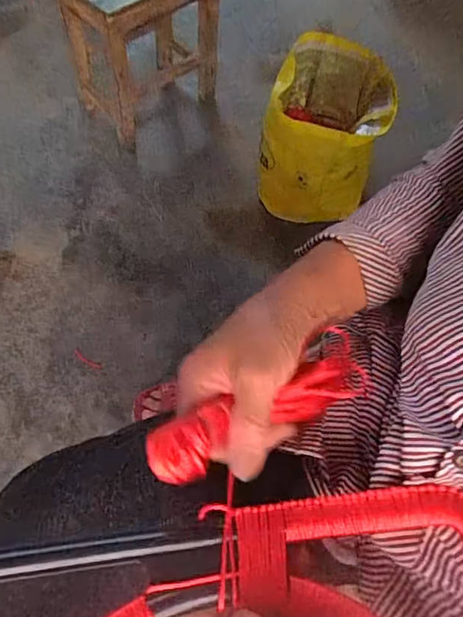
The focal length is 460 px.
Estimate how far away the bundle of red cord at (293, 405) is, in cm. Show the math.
Edge pixels: (151, 471), (354, 357)
True size ~ 15.0 cm
Size in the image = sqrt((354 - 151)**2 + (471 - 357)**2) = 233 px
Distance from the camera = focal length * true size / size in the image = 460 * 15.0 / 233 = 29.6 cm
